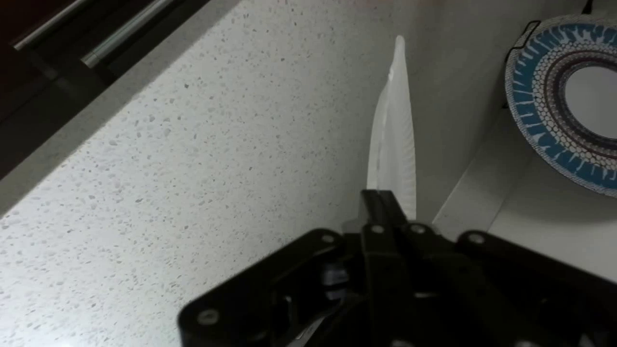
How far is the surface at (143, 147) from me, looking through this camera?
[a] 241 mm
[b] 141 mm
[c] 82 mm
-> [a]
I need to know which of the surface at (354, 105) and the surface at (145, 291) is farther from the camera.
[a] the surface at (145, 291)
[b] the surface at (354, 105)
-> [b]
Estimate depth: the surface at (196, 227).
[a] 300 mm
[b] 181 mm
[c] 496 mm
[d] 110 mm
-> [a]
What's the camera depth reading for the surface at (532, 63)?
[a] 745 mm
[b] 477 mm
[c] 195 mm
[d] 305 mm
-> [a]
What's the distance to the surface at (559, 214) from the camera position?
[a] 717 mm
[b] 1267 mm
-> [a]
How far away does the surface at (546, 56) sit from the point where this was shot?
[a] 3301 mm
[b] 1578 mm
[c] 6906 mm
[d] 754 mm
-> [d]
